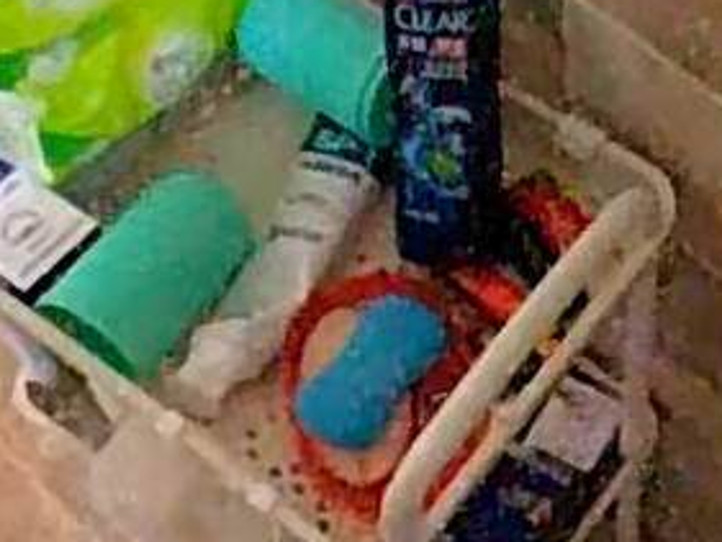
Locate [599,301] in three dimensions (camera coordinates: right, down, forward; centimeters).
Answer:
(11.7, 1.6, 75.8)

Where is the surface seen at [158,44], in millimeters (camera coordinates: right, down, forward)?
(-99, -113, 794)

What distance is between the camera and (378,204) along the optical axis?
2.649 feet

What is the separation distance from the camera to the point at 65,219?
797 mm

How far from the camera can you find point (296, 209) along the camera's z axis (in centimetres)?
81.9

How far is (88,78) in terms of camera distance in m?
0.786

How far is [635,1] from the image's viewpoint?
0.679 meters

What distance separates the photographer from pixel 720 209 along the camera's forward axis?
0.742m

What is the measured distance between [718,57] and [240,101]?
31.7cm

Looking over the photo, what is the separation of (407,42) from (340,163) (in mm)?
87

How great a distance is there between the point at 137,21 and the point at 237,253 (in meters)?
0.124

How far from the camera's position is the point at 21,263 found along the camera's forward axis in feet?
2.638

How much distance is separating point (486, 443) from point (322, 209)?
0.166 metres

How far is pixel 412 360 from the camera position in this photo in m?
0.772

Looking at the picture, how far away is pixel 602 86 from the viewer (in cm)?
74.5

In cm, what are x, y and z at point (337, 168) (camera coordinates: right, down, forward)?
(-1.1, -5.4, 82.2)
